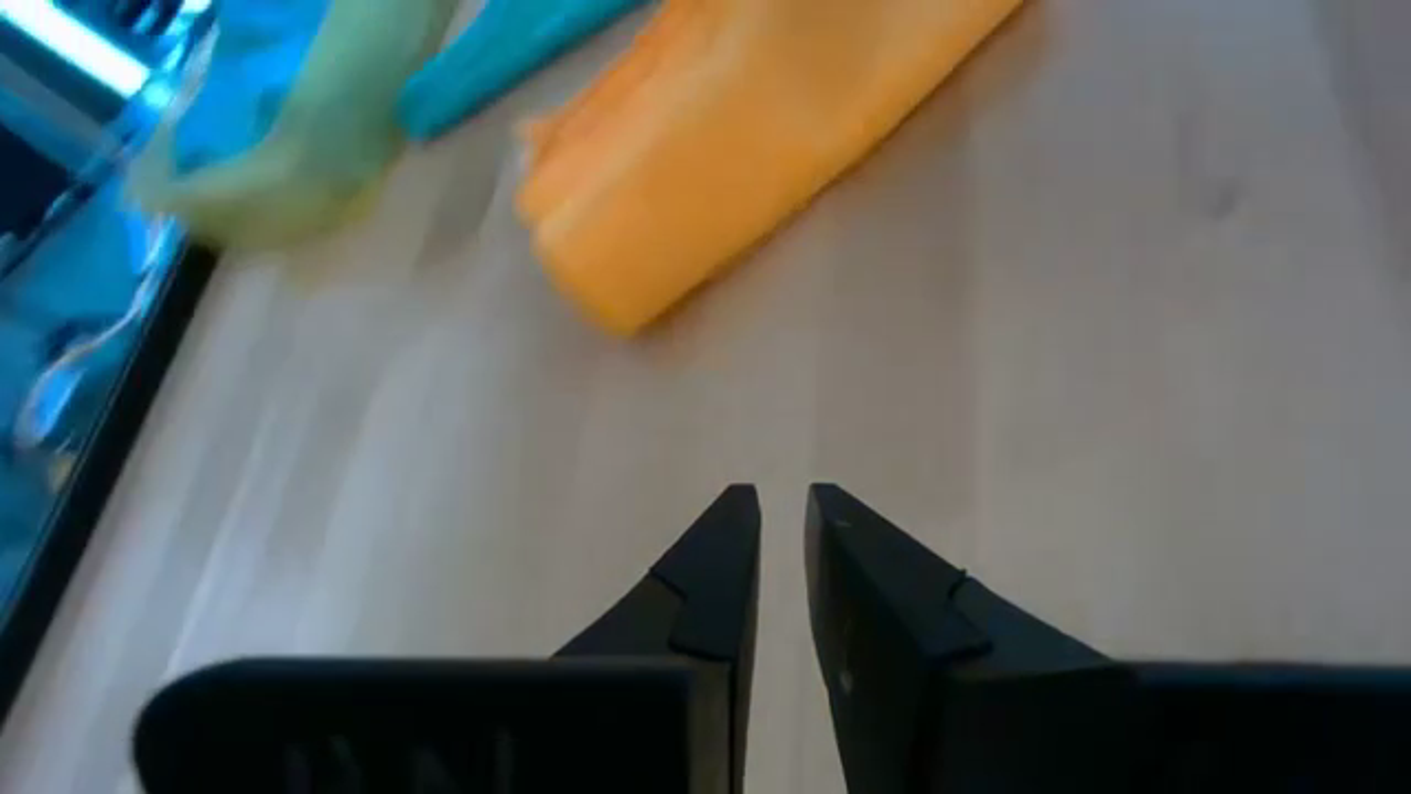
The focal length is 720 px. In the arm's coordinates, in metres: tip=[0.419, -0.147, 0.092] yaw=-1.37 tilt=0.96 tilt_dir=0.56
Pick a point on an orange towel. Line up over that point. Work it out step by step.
Orange towel: at (757, 89)
Where the gripper would land: (919, 644)
Gap right in the image ~ -0.017 m
Gap up in the image ~ 0.170 m
Image right, in the arm's axes = (cos(yaw), sin(yaw)) = (cos(-1.37), sin(-1.37)) = (0.199, -0.980)
Image up, in the arm's axes = (-sin(yaw), cos(yaw)) = (0.980, 0.199)
Move = gap right * image right + gap up * image up = -0.017 * (0.199, -0.980) + 0.170 * (0.980, 0.199) = (0.163, 0.050) m
Goal = tip + move = (0.419, -0.147) + (0.163, 0.050) = (0.582, -0.097) m
Length of the move = sqrt(0.163**2 + 0.050**2) = 0.170 m
Already lined up (within 0.02 m)? 0.170 >= 0.02, so no
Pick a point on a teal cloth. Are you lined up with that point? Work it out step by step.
Teal cloth: at (501, 51)
Where the gripper would land: (919, 644)
Gap right in the image ~ -0.179 m
Gap up in the image ~ 0.334 m
Image right, in the arm's axes = (cos(yaw), sin(yaw)) = (cos(-1.37), sin(-1.37)) = (0.199, -0.980)
Image up, in the arm's axes = (-sin(yaw), cos(yaw)) = (0.980, 0.199)
Move = gap right * image right + gap up * image up = -0.179 * (0.199, -0.980) + 0.334 * (0.980, 0.199) = (0.292, 0.242) m
Goal = tip + move = (0.419, -0.147) + (0.292, 0.242) = (0.711, 0.095) m
Length of the move = sqrt(0.292**2 + 0.242**2) = 0.379 m
Lined up (within 0.02 m)? 0.379 >= 0.02, so no
